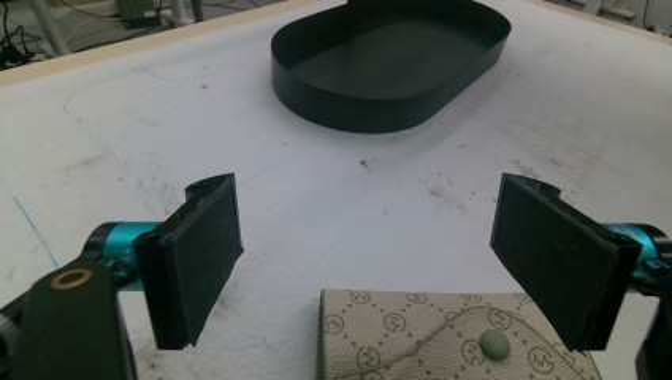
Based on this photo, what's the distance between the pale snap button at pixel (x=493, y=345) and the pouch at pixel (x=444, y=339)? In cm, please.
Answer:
It comes to 1.8cm.
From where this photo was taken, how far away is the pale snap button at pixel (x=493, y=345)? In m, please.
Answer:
I'd say 0.124m.
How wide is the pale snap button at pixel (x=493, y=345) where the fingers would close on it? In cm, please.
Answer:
roughly 1.0cm
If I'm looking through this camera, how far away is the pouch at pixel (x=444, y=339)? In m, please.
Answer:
It's 0.126m away.
